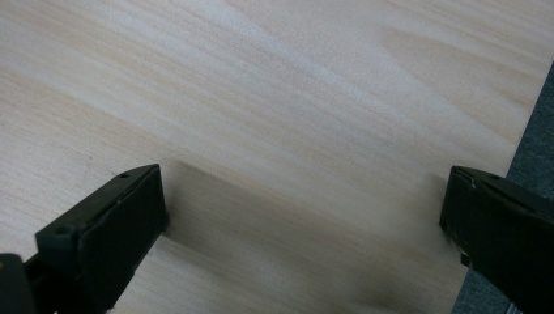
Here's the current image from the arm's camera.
Question: Give me the depth of point [163, 80]. Give it in cm.
Answer: ~9.9 centimeters

Question: How far is point [371, 131] located from point [408, 118], in cm?
Answer: ~1.3 centimeters

Question: Along the viewing direction, how far away is point [371, 131], in cm?
Answer: ~9.7 centimeters

Question: What's the distance from my viewpoint to point [374, 213], in cm?
Answer: ~9.6 centimeters

Question: distance from camera to point [408, 118], in cm?
Answer: ~9.7 centimeters

Question: Straight-line distance, point [374, 213] to point [82, 47], in cm?
Answer: ~11.7 centimeters

